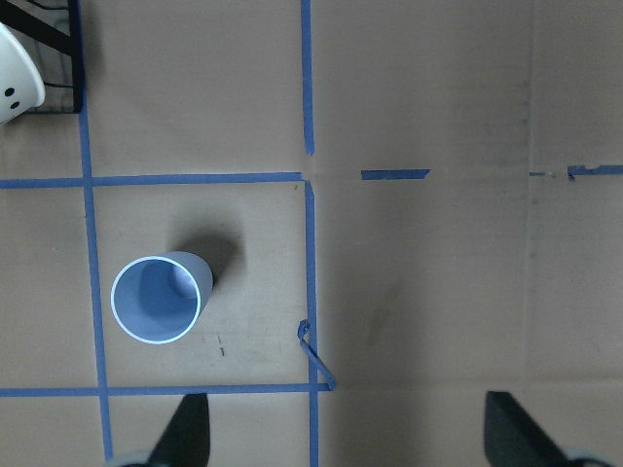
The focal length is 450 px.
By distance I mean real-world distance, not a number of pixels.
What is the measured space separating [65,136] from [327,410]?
41.6 centimetres

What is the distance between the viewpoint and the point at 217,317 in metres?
0.504

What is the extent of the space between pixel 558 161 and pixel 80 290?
54.0 centimetres

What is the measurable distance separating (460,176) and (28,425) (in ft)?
1.856

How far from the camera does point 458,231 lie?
0.490 meters

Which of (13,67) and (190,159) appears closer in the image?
(13,67)

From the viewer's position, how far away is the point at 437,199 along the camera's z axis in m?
0.486

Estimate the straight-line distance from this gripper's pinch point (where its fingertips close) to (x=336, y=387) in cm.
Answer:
37.1

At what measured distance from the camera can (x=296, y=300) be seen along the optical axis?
19.70 inches

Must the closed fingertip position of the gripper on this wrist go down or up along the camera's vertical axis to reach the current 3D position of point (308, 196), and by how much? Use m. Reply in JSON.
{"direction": "up", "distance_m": 0.098}

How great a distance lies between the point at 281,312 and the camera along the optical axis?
50.2cm

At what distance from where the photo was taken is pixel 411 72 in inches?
18.54

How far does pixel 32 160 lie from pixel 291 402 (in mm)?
389

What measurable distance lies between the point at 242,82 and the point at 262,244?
173mm

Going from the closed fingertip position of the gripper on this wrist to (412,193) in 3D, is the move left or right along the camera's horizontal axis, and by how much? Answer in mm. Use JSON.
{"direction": "right", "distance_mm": 92}

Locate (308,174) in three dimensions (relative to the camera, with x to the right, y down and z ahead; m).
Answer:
(-0.008, -0.063, 0.484)

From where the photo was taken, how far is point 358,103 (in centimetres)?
47.5

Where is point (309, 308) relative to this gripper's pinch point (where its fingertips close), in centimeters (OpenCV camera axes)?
(-1.9, 2.6, 34.1)

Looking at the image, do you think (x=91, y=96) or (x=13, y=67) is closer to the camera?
(x=13, y=67)

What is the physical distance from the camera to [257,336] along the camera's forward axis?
0.506 metres

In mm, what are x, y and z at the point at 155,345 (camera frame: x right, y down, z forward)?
(-181, 128, 508)

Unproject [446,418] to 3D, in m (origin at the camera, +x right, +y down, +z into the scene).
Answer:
(0.150, 0.214, 0.517)

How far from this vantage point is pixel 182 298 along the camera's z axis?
497mm

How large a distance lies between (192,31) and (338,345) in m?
0.372
